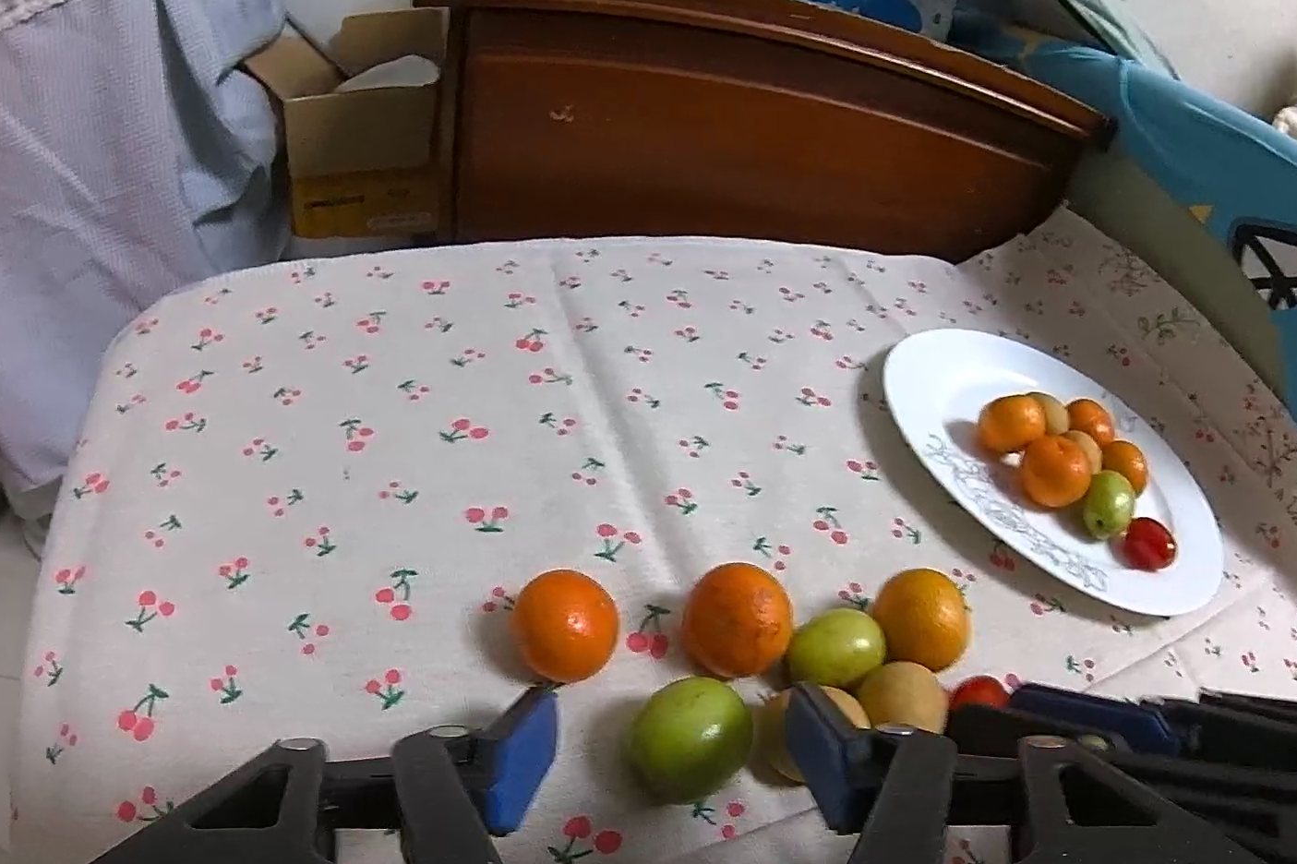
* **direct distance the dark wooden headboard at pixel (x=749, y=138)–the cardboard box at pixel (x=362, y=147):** 30.2 cm.
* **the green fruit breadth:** 3.3 cm.
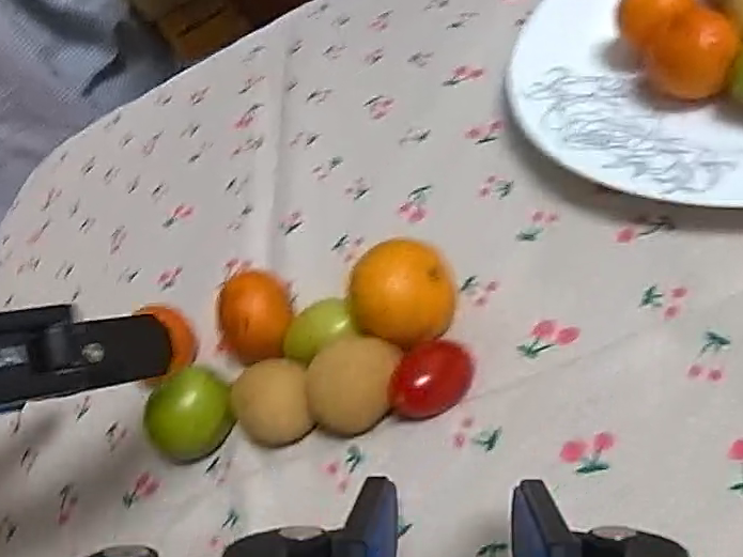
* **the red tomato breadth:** 2.2 cm.
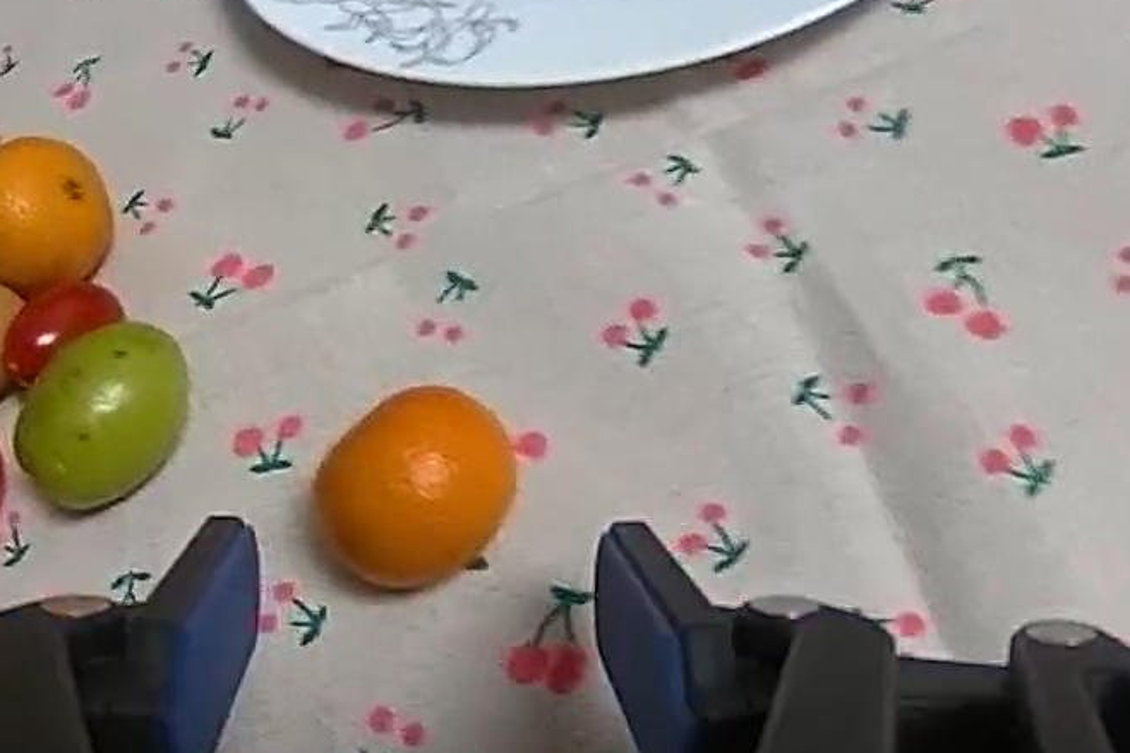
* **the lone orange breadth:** 3.3 cm.
